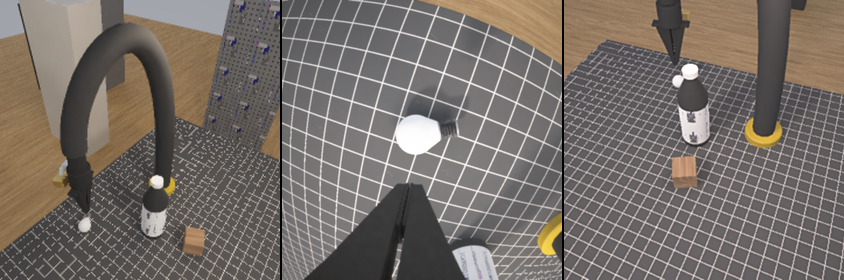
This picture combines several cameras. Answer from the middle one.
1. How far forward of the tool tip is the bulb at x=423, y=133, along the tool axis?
5.7 cm
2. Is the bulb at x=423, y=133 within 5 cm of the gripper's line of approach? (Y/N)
Y
